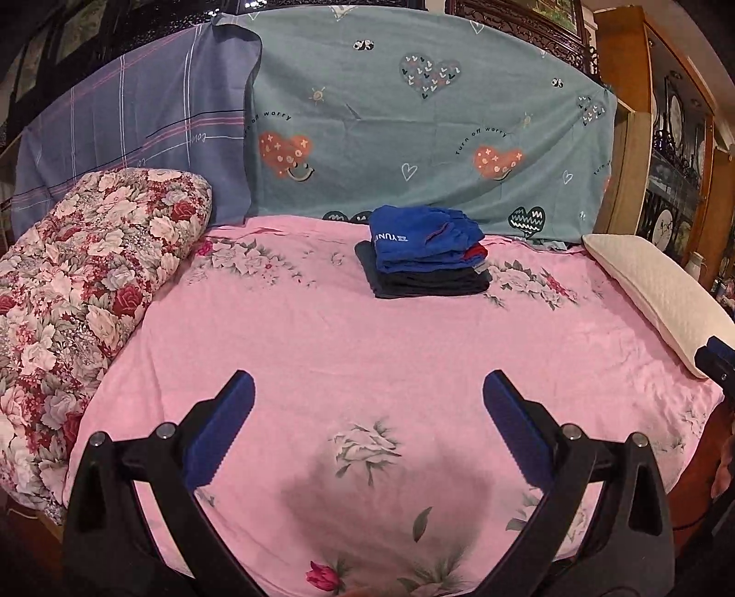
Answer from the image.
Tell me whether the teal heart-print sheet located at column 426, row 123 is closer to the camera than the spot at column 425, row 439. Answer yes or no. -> no
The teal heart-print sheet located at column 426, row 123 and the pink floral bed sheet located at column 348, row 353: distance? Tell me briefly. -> 61.4 cm or so.
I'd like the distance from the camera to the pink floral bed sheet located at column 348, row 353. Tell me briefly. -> 40.1 cm.
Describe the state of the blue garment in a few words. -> Folded, on top of a stack
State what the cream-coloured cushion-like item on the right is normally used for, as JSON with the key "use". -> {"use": "resting the head on while sleeping"}
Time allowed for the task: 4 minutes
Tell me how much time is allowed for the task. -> The time allowed is 4 minutes.
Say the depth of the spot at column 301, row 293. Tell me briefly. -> Depth: 51.1 cm.
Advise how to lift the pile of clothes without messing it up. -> Support it from underneath, keeping it level.
